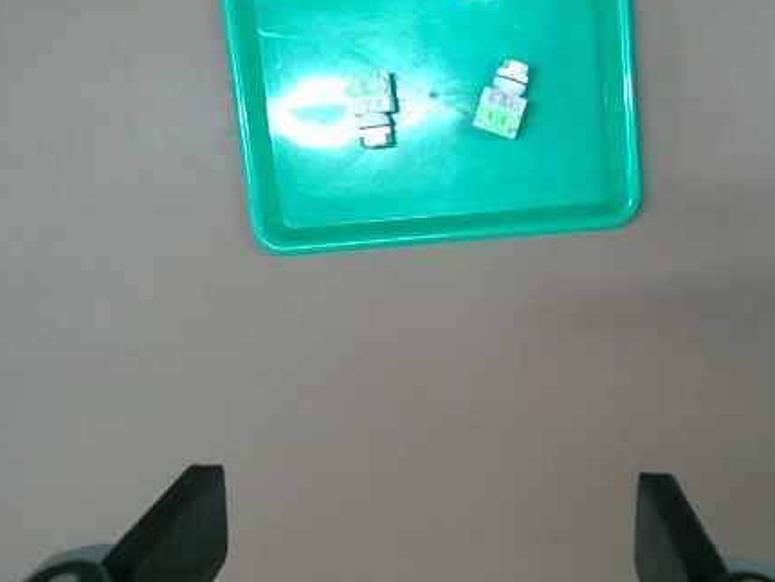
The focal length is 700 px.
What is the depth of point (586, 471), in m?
0.657
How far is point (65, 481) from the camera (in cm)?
68.1
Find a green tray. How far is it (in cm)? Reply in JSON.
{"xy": [431, 8], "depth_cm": 60.0}
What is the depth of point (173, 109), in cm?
62.1
